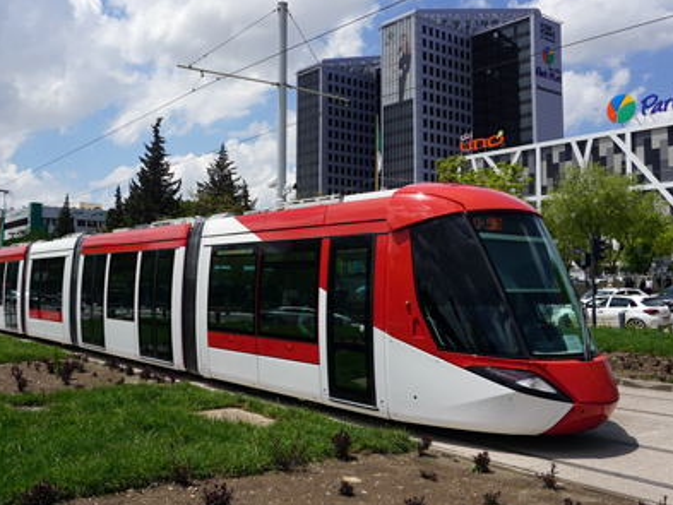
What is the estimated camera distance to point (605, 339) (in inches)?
722

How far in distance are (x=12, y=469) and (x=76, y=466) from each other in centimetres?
55

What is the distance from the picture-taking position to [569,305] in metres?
8.63

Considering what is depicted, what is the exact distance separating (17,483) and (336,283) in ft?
16.3

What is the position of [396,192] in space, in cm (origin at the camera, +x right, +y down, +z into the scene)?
(79, -80, 959)

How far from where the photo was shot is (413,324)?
8694mm

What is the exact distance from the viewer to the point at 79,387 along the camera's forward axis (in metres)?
11.4

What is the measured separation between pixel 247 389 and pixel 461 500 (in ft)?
23.1

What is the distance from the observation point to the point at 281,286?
10799 millimetres

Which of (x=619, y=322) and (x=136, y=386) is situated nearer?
(x=136, y=386)

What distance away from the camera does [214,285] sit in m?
12.4

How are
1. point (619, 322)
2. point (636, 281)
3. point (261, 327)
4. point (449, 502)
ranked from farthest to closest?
point (636, 281) → point (619, 322) → point (261, 327) → point (449, 502)

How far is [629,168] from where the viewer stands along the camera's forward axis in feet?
265

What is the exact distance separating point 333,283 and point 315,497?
13.3ft

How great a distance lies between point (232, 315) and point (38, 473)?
5.71m

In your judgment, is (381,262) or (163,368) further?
(163,368)

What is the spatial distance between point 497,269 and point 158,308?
7.82 m

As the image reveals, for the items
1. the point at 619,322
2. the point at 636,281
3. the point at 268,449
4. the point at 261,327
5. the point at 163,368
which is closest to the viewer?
the point at 268,449

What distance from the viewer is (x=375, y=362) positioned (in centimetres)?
914

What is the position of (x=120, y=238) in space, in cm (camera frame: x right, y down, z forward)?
(-493, -31, 1599)

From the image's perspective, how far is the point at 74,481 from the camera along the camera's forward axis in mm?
6111

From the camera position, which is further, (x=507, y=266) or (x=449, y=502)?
(x=507, y=266)

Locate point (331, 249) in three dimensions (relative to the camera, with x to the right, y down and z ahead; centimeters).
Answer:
(-8, -5, 1004)
